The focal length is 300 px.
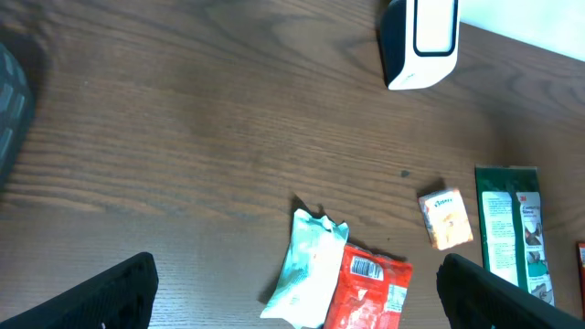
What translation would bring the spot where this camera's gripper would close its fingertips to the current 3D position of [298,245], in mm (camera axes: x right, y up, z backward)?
(5, -61, -252)

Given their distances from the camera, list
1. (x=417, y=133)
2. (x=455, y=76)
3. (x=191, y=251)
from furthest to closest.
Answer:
1. (x=455, y=76)
2. (x=417, y=133)
3. (x=191, y=251)

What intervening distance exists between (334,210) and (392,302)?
0.434 ft

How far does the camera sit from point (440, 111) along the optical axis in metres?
0.468

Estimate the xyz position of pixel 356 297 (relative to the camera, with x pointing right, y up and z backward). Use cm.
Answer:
(7.4, -15.9, -35.3)

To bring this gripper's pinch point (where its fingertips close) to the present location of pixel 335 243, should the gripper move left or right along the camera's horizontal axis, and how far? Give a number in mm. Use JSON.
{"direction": "right", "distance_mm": 50}

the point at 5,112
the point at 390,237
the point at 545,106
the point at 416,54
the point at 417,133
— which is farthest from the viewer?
the point at 545,106

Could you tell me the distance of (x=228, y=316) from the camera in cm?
33.6

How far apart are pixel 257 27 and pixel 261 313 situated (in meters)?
0.353

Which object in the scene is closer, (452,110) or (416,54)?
(416,54)

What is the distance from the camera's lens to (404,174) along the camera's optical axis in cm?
43.3

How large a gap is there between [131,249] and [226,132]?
0.540 feet

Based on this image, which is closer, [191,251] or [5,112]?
[5,112]

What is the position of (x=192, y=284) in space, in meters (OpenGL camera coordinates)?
(-0.114, -0.133, -0.328)

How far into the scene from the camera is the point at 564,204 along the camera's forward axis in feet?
1.751

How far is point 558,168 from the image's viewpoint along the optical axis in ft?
1.772

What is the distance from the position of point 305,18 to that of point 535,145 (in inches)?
18.30

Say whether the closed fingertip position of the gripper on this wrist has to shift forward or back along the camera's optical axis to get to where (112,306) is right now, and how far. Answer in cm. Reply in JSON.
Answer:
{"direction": "back", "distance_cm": 2.0}

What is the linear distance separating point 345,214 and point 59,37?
1.276 feet

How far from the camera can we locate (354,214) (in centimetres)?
40.0

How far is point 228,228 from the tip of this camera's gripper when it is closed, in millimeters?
266

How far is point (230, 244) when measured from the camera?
1.134 ft

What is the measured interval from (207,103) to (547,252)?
604 millimetres

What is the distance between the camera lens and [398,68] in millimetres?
403

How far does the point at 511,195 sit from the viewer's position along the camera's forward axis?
47.9cm

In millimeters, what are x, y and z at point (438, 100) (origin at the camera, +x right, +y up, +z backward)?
(228, 101, -470)

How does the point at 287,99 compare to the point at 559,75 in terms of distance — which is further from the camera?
the point at 559,75
